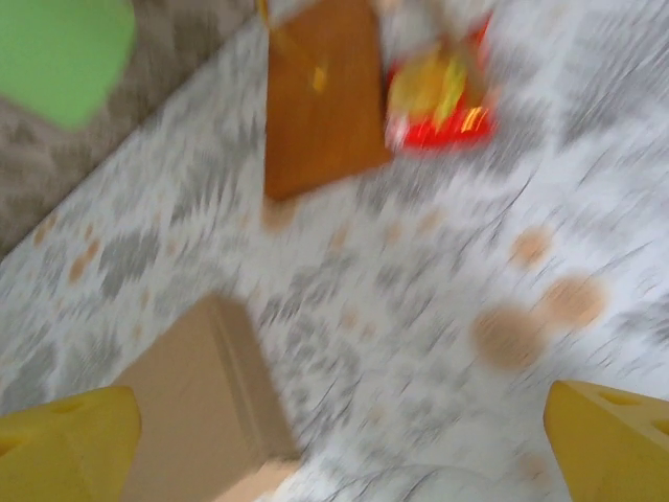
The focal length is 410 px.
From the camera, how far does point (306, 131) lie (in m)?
0.35

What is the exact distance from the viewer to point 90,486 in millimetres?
76

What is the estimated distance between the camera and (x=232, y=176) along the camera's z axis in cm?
42.1

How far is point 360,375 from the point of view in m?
0.28

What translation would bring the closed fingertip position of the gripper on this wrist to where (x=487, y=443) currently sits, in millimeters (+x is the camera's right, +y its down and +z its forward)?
(81, 70, 128)

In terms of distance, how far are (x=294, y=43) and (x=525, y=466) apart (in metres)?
0.39

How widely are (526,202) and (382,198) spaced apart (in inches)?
4.01

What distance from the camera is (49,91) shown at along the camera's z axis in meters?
0.21

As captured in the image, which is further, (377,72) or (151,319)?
(151,319)

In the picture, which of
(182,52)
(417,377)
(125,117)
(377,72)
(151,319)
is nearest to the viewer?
(417,377)

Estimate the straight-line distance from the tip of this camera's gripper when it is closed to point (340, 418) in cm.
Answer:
19.8

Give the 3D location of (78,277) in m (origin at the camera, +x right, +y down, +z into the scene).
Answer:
(-0.352, 0.037, 0.550)

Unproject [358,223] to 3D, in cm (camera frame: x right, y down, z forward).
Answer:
(1.6, -2.1, 31.4)

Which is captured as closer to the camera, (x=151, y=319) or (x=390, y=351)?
(x=390, y=351)

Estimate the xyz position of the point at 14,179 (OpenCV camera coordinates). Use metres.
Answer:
(-0.496, -0.109, 0.618)

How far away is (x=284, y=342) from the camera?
1.052 feet

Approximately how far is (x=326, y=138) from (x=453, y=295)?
6.45 inches

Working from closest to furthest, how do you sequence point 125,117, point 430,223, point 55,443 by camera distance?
point 55,443
point 430,223
point 125,117

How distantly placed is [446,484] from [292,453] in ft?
0.35

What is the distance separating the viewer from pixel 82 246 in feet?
1.87

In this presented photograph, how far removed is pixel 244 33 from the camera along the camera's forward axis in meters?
0.49

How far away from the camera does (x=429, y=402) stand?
246mm

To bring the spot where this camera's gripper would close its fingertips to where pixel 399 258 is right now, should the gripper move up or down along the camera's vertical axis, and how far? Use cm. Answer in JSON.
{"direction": "up", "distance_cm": 3.0}

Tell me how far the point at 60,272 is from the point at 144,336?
0.26 metres

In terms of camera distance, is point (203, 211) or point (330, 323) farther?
point (203, 211)

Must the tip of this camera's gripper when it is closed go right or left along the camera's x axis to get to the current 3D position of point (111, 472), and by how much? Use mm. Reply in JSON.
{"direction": "left", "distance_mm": 48}

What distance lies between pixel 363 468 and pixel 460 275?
136mm
